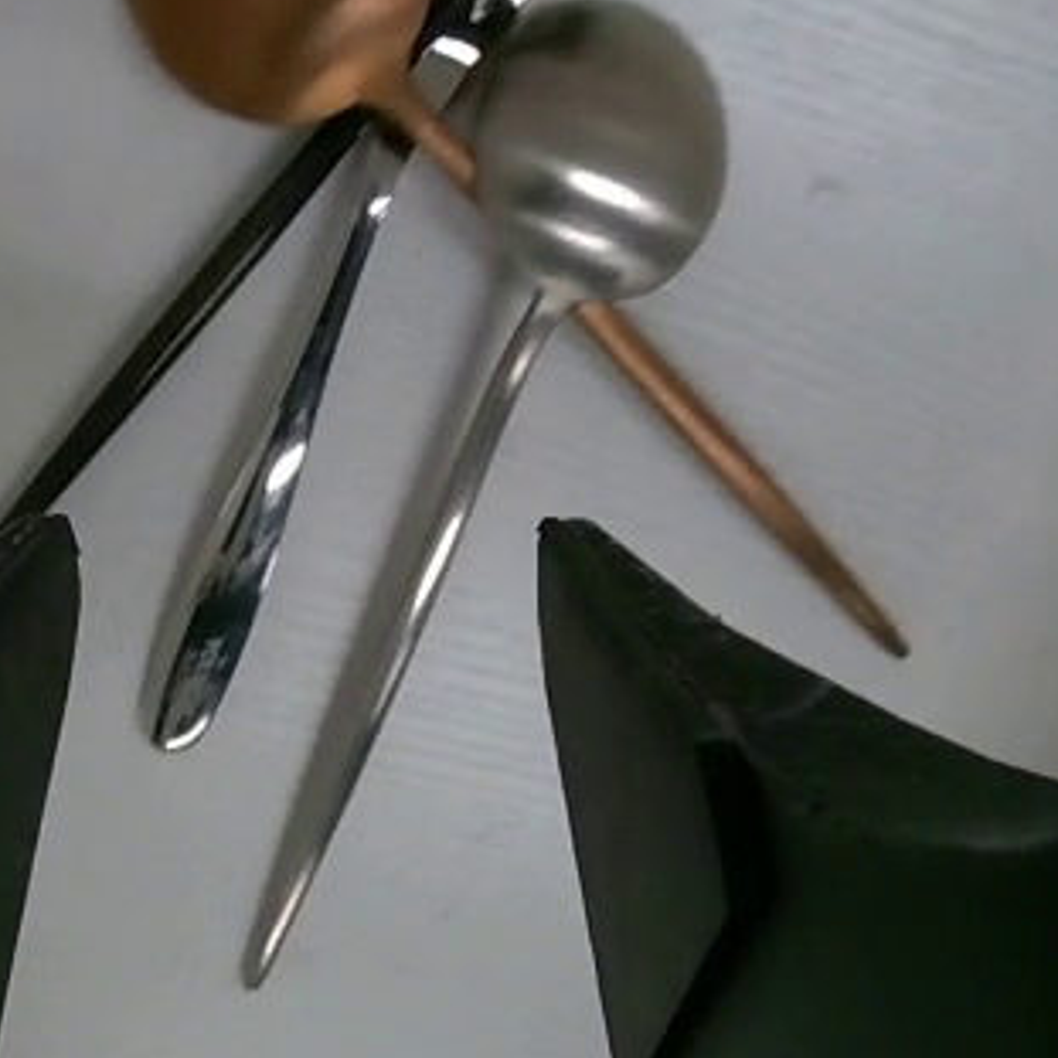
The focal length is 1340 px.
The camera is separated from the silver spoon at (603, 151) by 22.7 centimetres.
